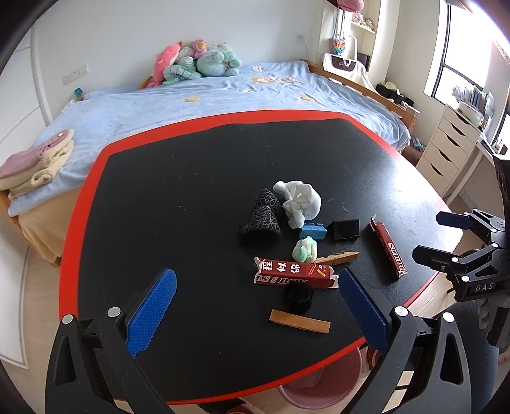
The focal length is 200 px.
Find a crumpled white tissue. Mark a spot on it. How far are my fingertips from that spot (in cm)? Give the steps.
Where the fingertips would meet: pixel (257, 267), depth: about 13.1 cm
Crumpled white tissue: pixel (300, 204), depth: about 21.9 cm
Forward = object depth - fingertip depth = 21.9 - 13.1 = 8.8 cm
Right of the fingertips: about 4.9 cm
Down from the fingertips: about -4.8 cm
Straight-line distance = sqrt(forward^2 + right^2 + down^2) = sqrt(8.8^2 + 4.9^2 + (-4.8)^2) = 11.2 cm
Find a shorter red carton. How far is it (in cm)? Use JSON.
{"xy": [295, 275], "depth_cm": 18.3}
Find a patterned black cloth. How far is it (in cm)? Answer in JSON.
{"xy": [265, 217], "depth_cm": 20.2}
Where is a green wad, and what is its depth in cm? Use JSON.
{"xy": [305, 250], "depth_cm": 19.7}
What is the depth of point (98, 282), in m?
0.169
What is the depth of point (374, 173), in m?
0.327
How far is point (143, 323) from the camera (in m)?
0.066
